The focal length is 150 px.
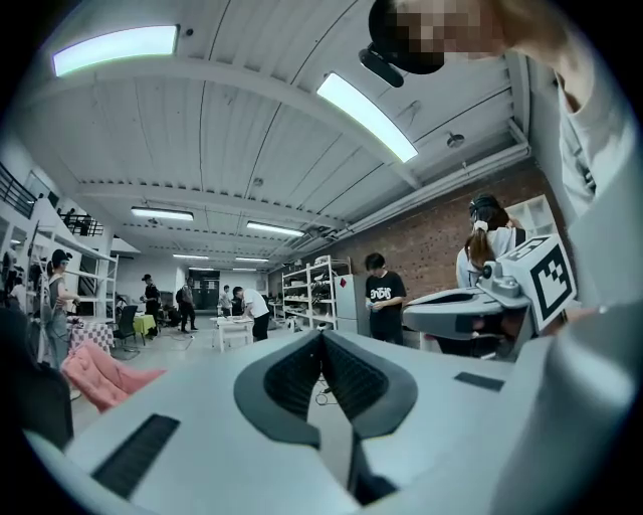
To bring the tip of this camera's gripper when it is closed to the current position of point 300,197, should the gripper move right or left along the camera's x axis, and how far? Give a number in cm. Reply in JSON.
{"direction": "left", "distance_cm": 34.8}

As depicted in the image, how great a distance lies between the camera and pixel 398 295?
1.645m

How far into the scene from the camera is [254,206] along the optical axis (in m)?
2.593

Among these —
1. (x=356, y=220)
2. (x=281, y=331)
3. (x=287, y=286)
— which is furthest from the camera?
(x=287, y=286)

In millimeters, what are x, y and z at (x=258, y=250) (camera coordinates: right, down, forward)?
(-2291, -182, 5499)

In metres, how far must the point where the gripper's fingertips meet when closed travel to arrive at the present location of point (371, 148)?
1.918

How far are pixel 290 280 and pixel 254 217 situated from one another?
282.0 centimetres

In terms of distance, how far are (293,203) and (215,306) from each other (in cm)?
533.9

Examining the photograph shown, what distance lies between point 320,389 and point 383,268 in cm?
174.8

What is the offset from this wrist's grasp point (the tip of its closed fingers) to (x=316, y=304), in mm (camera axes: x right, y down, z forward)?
(-78, 1354, 4160)

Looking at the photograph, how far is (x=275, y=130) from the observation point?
1.354 meters

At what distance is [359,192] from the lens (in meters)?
2.619

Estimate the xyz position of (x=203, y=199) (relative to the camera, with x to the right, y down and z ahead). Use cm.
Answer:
(-193.7, -93.9, 209.1)

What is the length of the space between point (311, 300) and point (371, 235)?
2232 mm

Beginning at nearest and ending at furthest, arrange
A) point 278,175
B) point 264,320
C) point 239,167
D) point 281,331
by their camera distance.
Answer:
point 239,167, point 278,175, point 264,320, point 281,331

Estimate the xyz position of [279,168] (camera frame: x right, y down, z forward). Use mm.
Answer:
(-560, -1239, 1942)

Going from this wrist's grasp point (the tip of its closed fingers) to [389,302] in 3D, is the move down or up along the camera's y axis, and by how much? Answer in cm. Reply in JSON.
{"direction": "down", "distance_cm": 48.6}

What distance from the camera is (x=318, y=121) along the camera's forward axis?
129.5 cm

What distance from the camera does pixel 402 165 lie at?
178.5 cm

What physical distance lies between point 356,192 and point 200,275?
6363 mm

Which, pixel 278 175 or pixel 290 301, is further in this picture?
pixel 290 301

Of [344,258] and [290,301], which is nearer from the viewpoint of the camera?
[344,258]

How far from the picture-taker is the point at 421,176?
209.2cm

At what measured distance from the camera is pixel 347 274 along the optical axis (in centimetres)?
371.6

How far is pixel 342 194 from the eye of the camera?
2.673m

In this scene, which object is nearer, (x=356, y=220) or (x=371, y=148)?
(x=371, y=148)

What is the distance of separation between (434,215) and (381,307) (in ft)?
6.055
